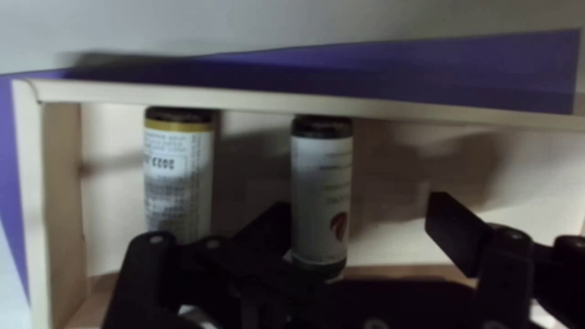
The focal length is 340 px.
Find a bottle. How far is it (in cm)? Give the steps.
Location: (320, 192)
Endpoints: (291, 196), (350, 198)
Size in the image = √((350 - 291)² + (198 - 196)²) = 59 px
True size ≈ 2.4 cm
Depth = focal length × true size / size in the image = 340 × 2.4 / 59 = 13.8 cm
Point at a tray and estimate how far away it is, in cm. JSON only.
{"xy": [251, 102], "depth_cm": 11.5}
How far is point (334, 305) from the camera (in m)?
0.077
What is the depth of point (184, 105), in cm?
11.3
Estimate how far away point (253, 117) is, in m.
0.145
